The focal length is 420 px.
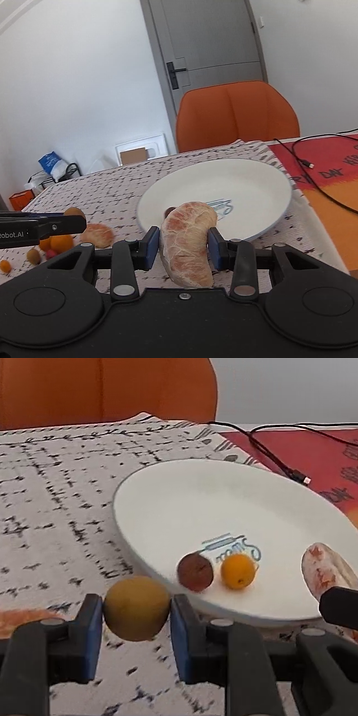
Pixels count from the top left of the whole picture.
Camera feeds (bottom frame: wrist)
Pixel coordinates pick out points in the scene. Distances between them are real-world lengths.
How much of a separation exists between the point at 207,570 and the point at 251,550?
7.6 cm

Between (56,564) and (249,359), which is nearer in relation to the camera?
(56,564)

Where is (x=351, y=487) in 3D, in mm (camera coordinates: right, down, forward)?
(234, -63, 530)

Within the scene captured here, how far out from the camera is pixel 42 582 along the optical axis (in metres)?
0.272

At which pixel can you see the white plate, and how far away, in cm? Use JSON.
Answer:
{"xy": [199, 489], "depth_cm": 38.0}

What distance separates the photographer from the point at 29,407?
2.055ft

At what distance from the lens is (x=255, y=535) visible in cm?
36.6

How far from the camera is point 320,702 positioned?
7.6cm

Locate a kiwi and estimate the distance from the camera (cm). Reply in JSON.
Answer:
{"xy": [136, 607], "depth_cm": 14.4}

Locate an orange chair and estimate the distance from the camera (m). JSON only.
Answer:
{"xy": [103, 360], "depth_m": 0.767}

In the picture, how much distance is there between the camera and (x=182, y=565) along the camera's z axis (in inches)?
11.22

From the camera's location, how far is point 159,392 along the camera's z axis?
83.6 cm

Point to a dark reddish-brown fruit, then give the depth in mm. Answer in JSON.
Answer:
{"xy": [196, 572], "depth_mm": 281}

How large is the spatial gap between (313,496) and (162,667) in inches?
8.85

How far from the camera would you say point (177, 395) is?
83.1 cm

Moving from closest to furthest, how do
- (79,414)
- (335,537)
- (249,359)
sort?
(335,537) < (79,414) < (249,359)

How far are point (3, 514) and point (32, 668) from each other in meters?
0.273

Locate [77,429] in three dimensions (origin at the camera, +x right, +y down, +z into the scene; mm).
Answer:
(-125, -134, 497)

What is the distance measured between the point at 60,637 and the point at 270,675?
0.053 metres

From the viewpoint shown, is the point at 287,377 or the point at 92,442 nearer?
the point at 92,442

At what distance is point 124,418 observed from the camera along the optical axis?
2.701 feet
